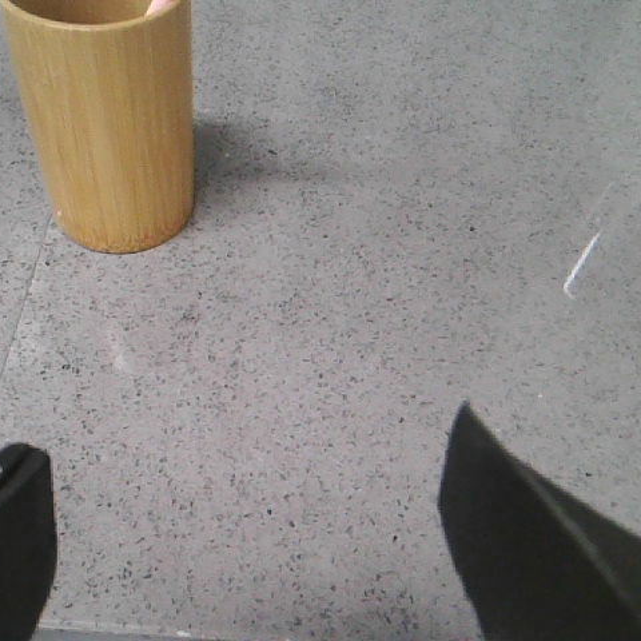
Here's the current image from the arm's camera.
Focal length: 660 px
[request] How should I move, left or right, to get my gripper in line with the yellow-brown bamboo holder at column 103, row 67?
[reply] left
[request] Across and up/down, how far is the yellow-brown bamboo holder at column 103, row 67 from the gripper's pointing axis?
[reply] 0.055 m to the left / 0.067 m up
